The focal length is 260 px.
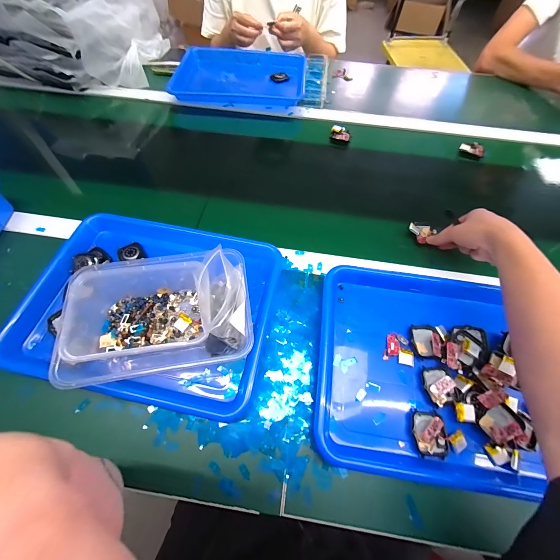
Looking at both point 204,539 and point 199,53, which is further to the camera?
point 199,53

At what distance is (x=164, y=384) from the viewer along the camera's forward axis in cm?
31.7

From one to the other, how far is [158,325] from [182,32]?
2.60 m

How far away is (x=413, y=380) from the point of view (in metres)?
0.34

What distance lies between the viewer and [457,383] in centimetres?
33.2

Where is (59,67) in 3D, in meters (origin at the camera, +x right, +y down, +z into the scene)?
(-0.505, -0.486, 0.576)

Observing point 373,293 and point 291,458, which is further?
point 373,293

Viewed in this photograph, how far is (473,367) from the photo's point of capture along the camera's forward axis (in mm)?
337

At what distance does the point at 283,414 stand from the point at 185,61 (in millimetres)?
829

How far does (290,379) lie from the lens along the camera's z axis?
0.34 metres

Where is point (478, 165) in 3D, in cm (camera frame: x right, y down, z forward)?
(67.7, -38.9, 88.6)

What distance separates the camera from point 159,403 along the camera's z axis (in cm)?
31.4

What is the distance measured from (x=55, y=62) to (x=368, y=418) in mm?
941

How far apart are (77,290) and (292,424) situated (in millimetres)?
310

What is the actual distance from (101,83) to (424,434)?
968mm

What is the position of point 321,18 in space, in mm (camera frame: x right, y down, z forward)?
(123, -784, 764)

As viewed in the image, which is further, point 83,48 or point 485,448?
point 83,48

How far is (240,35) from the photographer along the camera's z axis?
68.6 cm

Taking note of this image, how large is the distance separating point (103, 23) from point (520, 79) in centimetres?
109.3

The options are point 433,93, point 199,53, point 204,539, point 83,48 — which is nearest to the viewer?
point 204,539

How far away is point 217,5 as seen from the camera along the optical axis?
765mm

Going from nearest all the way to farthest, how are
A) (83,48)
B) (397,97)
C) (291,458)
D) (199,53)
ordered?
(291,458) → (83,48) → (199,53) → (397,97)

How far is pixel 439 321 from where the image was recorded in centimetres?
37.5
